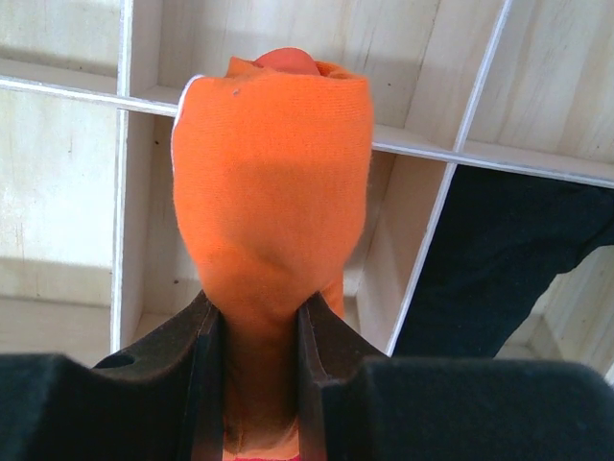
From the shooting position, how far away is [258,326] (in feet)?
0.35

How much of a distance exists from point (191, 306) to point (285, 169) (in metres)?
0.04

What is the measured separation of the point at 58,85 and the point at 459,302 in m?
0.16

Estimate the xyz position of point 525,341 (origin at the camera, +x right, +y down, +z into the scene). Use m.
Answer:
(0.124, 0.063, 0.245)

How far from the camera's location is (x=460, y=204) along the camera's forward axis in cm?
15.4

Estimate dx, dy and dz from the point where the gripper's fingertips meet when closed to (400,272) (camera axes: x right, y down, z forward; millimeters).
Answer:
(52, -1, 22)

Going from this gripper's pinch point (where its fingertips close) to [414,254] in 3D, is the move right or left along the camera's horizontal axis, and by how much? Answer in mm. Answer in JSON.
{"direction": "right", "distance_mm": 55}

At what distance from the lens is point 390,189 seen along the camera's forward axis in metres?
0.19

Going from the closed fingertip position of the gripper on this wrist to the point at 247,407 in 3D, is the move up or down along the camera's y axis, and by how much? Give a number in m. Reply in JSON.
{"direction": "down", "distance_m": 0.028}

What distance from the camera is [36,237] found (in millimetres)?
181

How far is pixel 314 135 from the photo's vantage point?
0.308 ft

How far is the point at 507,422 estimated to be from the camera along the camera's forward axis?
3.1 cm

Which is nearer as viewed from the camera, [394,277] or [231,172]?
[231,172]

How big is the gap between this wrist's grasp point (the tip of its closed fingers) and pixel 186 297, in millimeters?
72

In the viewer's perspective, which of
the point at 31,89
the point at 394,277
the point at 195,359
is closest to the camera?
the point at 195,359

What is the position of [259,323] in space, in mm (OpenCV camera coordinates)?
(-12, 24, 106)

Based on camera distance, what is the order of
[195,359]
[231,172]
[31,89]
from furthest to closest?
[31,89]
[231,172]
[195,359]

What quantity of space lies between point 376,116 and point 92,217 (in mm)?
134

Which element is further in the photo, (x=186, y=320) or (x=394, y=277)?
(x=394, y=277)

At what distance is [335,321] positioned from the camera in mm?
96

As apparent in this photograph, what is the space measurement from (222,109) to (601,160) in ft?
0.64

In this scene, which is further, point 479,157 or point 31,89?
point 479,157

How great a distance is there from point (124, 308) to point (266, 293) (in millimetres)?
80

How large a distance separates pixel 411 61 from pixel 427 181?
5.5cm

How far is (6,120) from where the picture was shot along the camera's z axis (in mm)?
160

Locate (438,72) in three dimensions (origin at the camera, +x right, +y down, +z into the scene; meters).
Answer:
(0.050, -0.060, 0.161)

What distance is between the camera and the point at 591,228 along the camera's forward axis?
0.15 meters
